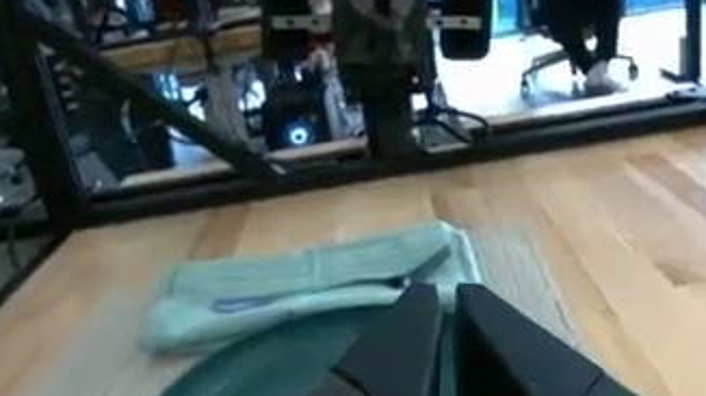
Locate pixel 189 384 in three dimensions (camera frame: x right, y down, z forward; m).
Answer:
(-0.091, 0.104, 0.400)

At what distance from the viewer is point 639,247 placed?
51.2 cm

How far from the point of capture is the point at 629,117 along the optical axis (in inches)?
30.11

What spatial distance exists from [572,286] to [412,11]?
24.4cm

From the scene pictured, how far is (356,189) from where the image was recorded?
2.472ft

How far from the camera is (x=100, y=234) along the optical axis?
76.8 centimetres

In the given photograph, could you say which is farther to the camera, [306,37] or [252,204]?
[252,204]

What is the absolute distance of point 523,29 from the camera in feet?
12.335

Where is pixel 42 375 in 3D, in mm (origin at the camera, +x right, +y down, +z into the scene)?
(-215, 124, 501)

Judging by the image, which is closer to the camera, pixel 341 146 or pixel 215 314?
pixel 215 314

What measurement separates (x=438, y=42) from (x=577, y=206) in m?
0.185

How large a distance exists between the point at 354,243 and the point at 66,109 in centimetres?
39.7

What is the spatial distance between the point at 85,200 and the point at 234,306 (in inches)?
13.65

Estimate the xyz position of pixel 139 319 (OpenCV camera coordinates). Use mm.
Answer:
(-164, 94, 555)

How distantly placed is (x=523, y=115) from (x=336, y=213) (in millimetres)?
273

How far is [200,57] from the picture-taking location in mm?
2417

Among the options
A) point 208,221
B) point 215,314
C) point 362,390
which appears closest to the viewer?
point 362,390

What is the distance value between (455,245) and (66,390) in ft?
0.964

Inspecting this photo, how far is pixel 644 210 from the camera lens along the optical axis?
56.7 cm

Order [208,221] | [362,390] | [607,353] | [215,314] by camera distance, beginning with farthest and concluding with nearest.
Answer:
1. [208,221]
2. [215,314]
3. [607,353]
4. [362,390]

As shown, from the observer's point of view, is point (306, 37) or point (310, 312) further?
point (306, 37)

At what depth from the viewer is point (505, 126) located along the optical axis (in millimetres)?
800

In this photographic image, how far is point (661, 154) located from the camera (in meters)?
0.685
